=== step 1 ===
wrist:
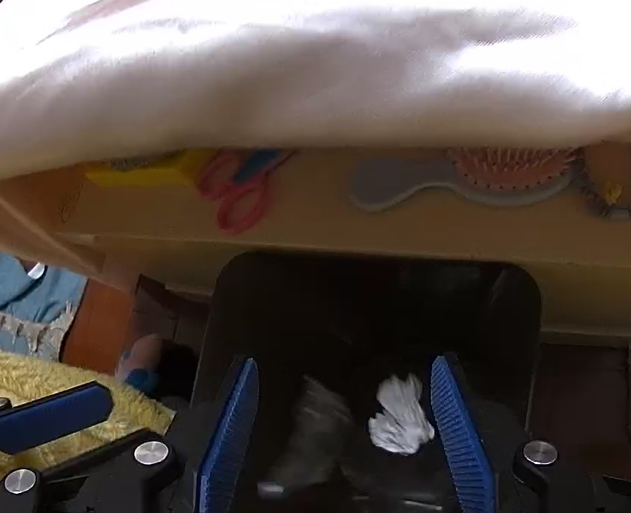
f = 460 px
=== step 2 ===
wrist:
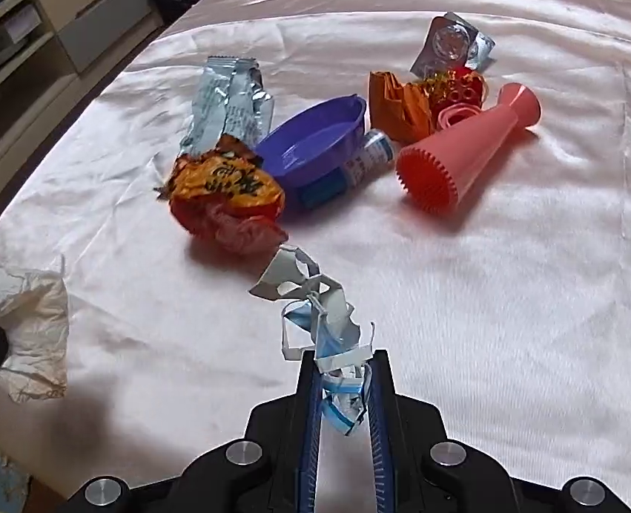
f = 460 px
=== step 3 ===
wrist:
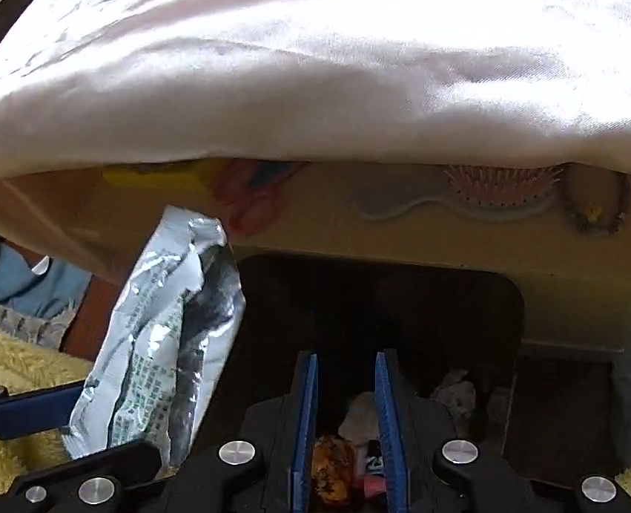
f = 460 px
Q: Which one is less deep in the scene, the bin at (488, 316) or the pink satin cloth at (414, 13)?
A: the pink satin cloth
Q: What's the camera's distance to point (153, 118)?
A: 16.8 centimeters
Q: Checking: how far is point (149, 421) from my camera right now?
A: 14.7 centimeters
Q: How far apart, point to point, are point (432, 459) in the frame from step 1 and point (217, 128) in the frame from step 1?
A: 36.6 centimeters
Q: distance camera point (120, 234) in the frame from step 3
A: 38.2 centimeters
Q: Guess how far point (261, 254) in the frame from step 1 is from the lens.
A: 28.4 centimeters
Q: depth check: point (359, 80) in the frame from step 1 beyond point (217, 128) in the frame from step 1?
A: no
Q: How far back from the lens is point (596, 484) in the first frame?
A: 6.6 centimeters
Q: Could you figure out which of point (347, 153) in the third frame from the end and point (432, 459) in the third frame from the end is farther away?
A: point (432, 459) in the third frame from the end
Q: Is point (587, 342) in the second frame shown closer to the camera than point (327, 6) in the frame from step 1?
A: no
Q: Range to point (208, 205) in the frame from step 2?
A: 20.7 centimeters
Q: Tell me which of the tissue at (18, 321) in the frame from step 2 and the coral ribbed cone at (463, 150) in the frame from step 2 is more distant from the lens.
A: the coral ribbed cone
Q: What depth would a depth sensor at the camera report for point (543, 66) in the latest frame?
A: 10.8 centimeters
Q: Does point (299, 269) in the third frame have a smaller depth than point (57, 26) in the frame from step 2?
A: yes
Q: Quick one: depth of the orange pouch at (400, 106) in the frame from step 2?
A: 22.3 centimeters
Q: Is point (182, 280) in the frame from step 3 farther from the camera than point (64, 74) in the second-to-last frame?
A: no
